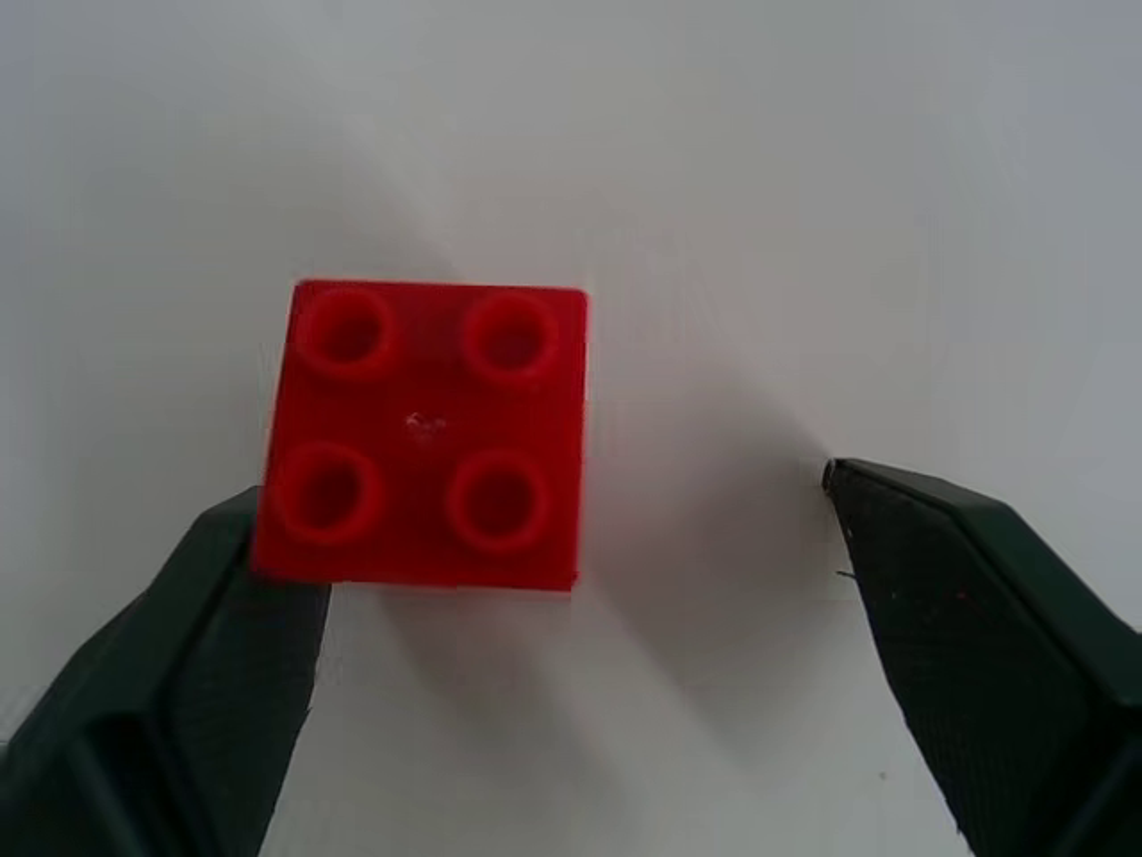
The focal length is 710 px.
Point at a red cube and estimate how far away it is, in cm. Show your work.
Location: (425, 463)
Endpoints: (273, 429), (580, 440)
Apparent span = √((580 - 273)² + (440 - 429)²) = 307 px
Actual span ≈ 3.0 cm
Depth = focal length × actual span / apparent span = 710 × 3.0 / 307 = 6.9 cm
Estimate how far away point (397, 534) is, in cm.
6.7
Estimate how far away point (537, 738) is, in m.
0.096
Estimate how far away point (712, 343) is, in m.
0.107
